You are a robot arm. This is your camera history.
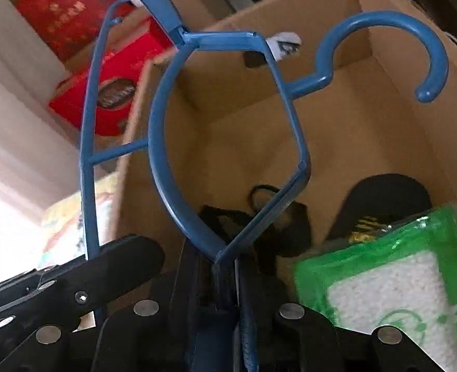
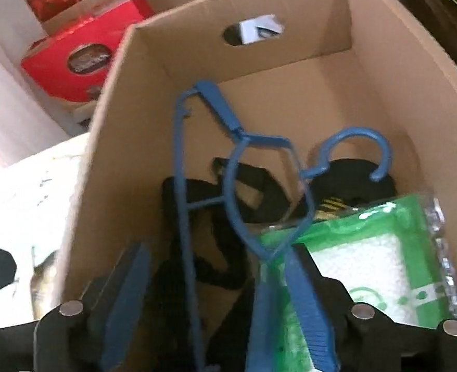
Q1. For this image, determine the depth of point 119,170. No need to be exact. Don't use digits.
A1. Twenty-three centimetres.

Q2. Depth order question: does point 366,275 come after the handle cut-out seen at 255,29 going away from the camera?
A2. No.

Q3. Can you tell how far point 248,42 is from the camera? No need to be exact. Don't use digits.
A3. Thirty-two centimetres.

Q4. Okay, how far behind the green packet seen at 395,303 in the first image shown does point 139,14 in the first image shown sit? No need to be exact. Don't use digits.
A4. Forty-three centimetres.

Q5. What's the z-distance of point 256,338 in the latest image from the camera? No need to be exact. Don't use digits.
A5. Eighteen centimetres.

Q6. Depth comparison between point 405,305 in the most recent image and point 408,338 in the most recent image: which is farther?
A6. Point 405,305 in the most recent image.

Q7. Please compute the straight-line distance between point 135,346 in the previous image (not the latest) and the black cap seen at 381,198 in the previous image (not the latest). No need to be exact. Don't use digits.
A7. Twenty-one centimetres.

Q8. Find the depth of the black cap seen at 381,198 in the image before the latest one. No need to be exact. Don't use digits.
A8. Twenty-two centimetres.

